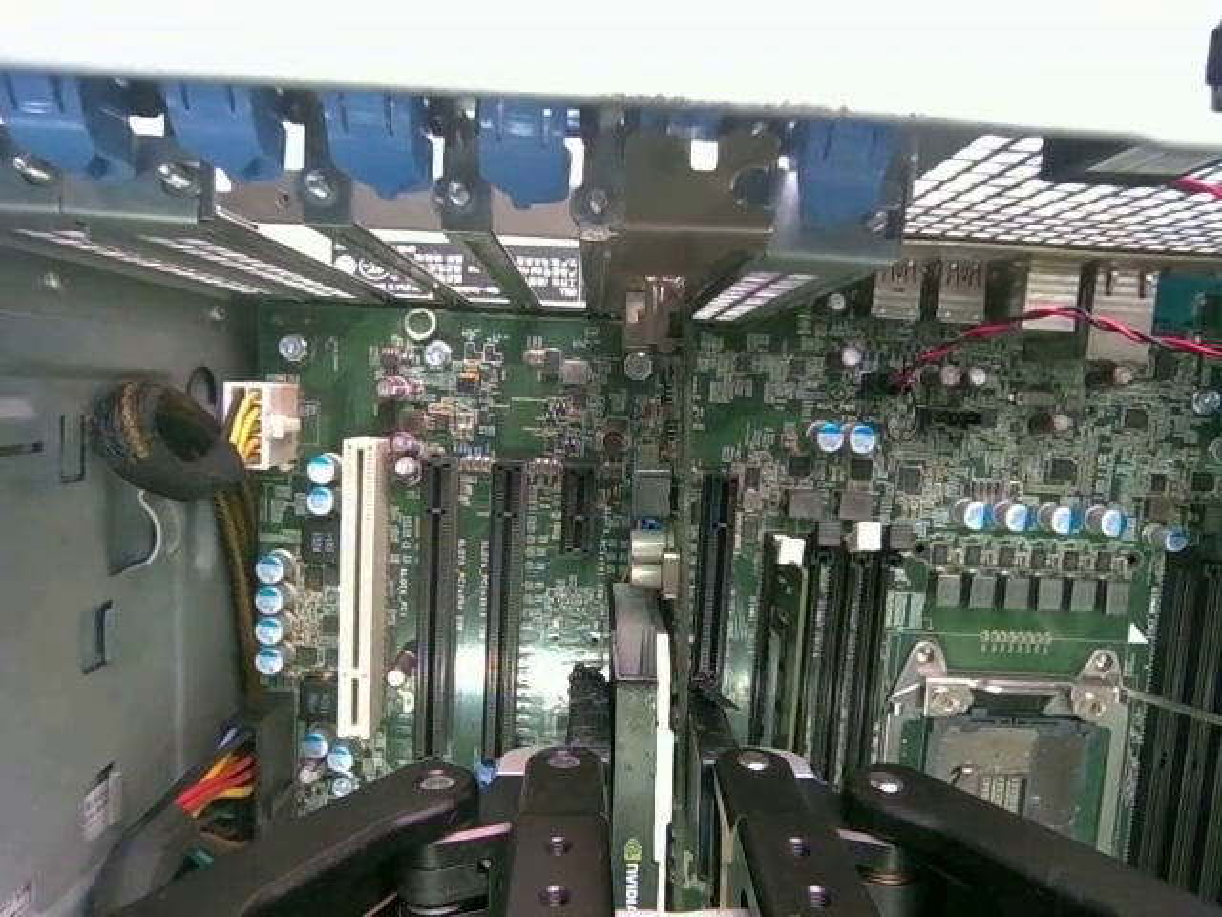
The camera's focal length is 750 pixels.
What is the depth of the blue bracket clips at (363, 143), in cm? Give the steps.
Physical span: about 1.2 cm
Endpoints: (331, 149), (422, 134)
Span in the image = sqrt((422 - 331)^2 + (149 - 134)^2) = 92 px
Depth = focal length * physical span / span in the image = 750 * 1.2 / 92 = 9.8 cm
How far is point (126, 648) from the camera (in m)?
0.176
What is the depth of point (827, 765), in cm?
23.1
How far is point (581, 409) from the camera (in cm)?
22.1
